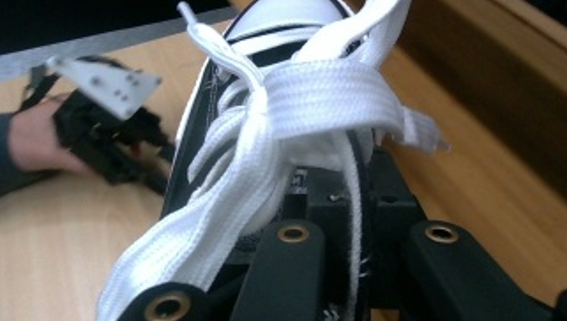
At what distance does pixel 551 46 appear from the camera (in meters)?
0.289

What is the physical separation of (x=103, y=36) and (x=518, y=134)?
1376 mm

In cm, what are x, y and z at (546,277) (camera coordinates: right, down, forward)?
(13.0, 5.8, 18.1)

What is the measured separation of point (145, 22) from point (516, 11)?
1.249 meters

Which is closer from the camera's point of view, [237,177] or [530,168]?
[237,177]

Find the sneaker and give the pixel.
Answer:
(287, 16)

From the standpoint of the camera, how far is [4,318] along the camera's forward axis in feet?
1.174

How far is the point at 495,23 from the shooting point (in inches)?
12.17

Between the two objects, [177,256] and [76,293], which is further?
[76,293]

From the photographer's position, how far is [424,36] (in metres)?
0.299

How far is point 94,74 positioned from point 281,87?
0.313m

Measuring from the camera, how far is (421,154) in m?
0.227

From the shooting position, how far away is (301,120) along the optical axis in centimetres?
8.7

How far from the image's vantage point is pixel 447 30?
303 millimetres

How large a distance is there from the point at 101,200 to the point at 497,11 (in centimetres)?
43.6

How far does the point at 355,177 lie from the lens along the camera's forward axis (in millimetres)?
87

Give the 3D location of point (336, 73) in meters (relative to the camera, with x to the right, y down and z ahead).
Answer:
(0.012, -0.020, 0.087)
